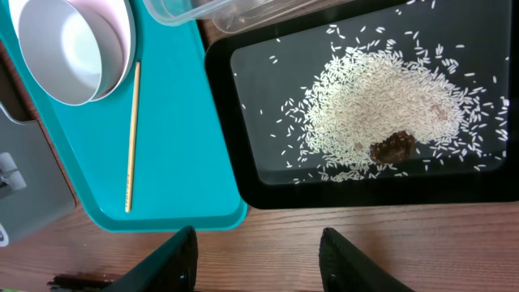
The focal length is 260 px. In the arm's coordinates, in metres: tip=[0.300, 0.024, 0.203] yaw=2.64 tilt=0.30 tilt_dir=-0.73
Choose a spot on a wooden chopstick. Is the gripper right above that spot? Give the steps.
Wooden chopstick: at (138, 67)
Going straight down, the gripper lands at: (314, 112)
Gap right in the picture ≈ -0.219 m
Gap up in the picture ≈ 0.040 m
Picture right, in the arm's axes = (cos(yaw), sin(yaw)) = (cos(2.64), sin(2.64)) = (-0.877, 0.481)
Picture up, in the arm's axes = (-sin(yaw), cos(yaw)) = (-0.481, -0.877)
Move = gap right × picture right + gap up × picture up = -0.219 × (-0.877, 0.481) + 0.040 × (-0.481, -0.877) = (0.173, -0.140) m
New position = tip + move = (0.300, 0.024) + (0.173, -0.140) = (0.473, -0.116) m
Length of the move = √(0.173² + (-0.140)²) = 0.223 m
Lined up (within 0.02 m)? 0.223 ≥ 0.02, so no
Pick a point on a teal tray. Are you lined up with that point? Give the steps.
Teal tray: at (186, 195)
Going straight down, the gripper lands at: (314, 112)
Gap right in the picture ≈ -0.169 m
Gap up in the picture ≈ -0.135 m
Picture right, in the arm's axes = (cos(yaw), sin(yaw)) = (cos(2.64), sin(2.64)) = (-0.877, 0.481)
Picture up, in the arm's axes = (-sin(yaw), cos(yaw)) = (-0.481, -0.877)
Move = gap right × picture right + gap up × picture up = -0.169 × (-0.877, 0.481) + (-0.135) × (-0.481, -0.877) = (0.213, 0.037) m
New position = tip + move = (0.300, 0.024) + (0.213, 0.037) = (0.513, 0.061) m
Length of the move = √(0.213² + 0.037²) = 0.216 m
Lined up (within 0.02 m)? 0.216 ≥ 0.02, so no
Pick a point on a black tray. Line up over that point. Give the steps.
Black tray: at (451, 186)
Going straight down, the gripper lands at: (314, 112)
Gap right in the picture ≈ 0.138 m
Gap up in the picture ≈ -0.061 m
Picture right, in the arm's axes = (cos(yaw), sin(yaw)) = (cos(2.64), sin(2.64)) = (-0.877, 0.481)
Picture up, in the arm's axes = (-sin(yaw), cos(yaw)) = (-0.481, -0.877)
Move = gap right × picture right + gap up × picture up = 0.138 × (-0.877, 0.481) + (-0.061) × (-0.481, -0.877) = (-0.092, 0.120) m
New position = tip + move = (0.300, 0.024) + (-0.092, 0.120) = (0.208, 0.144) m
Length of the move = √((-0.092)² + 0.120²) = 0.151 m
Lined up before the move (within 0.02 m)? 0.151 ≥ 0.02, so no
